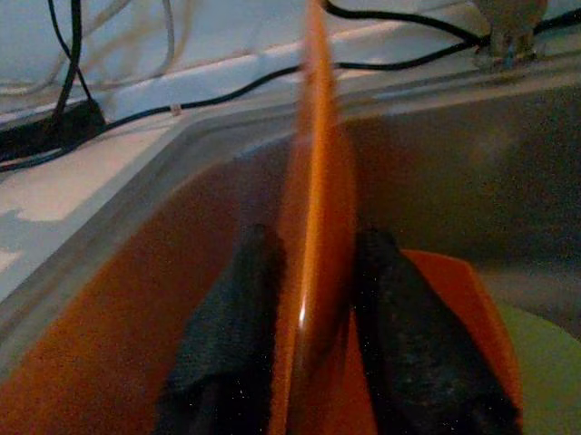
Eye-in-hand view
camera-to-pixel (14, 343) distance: 5.8 in
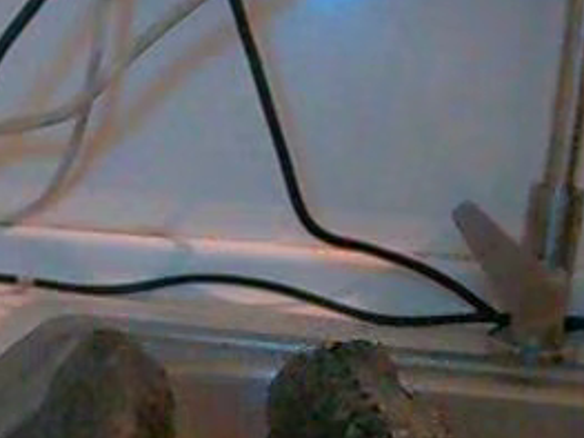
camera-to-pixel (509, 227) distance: 20.2 in
